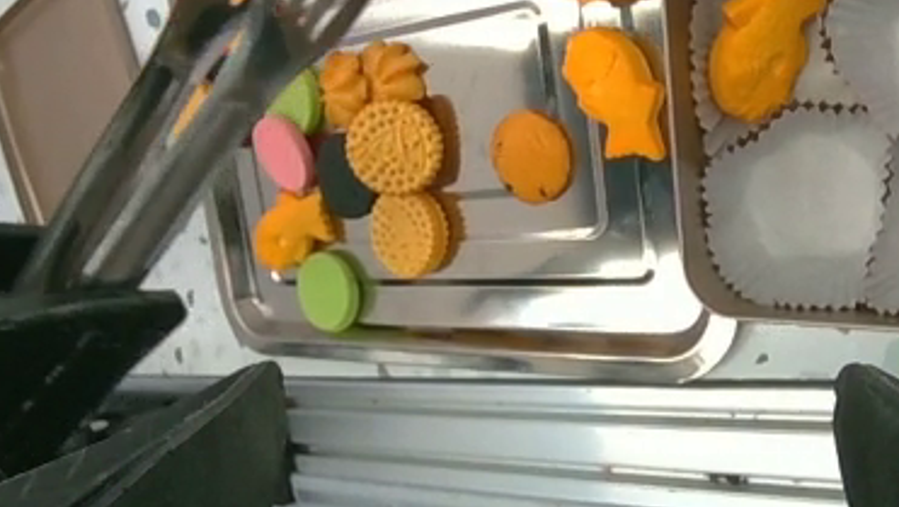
Question: With the camera turned upside down around its lens axis, which side of the green disc located at 330,285 would the orange cookie located at 529,151 be on, left or right?
Answer: Left

Question: After a horizontal flip of the image, would the green disc located at 330,285 sit on the right side of the orange cookie located at 529,151?
Answer: Yes

